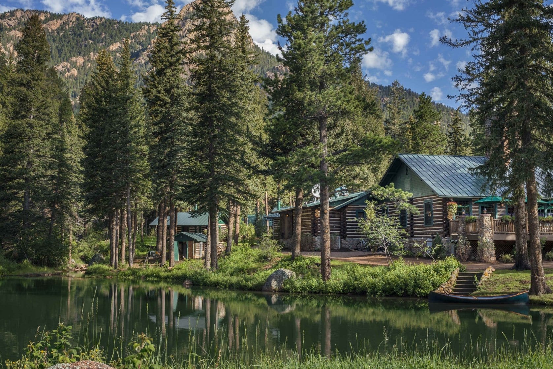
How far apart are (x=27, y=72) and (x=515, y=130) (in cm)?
5430

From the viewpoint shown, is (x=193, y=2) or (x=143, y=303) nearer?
(x=143, y=303)

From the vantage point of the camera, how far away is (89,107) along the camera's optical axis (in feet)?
190

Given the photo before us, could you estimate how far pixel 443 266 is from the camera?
25.2m

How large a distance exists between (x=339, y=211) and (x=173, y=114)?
54.4 ft

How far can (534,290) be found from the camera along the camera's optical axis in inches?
850

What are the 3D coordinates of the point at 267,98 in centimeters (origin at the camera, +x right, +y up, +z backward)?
(-57, 541, -3147)

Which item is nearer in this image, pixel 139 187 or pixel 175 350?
pixel 175 350

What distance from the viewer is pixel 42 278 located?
42267mm

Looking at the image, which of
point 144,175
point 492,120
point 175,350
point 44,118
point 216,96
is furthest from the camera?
point 44,118

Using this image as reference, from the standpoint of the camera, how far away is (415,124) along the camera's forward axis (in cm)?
6066

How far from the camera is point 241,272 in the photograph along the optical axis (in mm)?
33958

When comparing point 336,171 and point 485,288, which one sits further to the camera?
point 336,171

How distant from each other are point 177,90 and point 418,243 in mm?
21486

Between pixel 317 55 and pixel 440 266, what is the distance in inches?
511

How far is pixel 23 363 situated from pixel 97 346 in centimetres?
146

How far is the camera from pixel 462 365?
829cm

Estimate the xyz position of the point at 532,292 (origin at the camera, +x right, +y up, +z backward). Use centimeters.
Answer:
(1114, -471, -2157)

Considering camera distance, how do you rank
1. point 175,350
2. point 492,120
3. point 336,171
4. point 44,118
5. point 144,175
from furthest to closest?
point 44,118 → point 144,175 → point 336,171 → point 492,120 → point 175,350

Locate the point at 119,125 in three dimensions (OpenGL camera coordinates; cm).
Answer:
(-1250, 474, -4037)

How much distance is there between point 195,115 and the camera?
125 feet

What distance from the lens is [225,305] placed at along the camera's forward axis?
2421cm

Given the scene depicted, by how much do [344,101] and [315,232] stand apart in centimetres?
2026
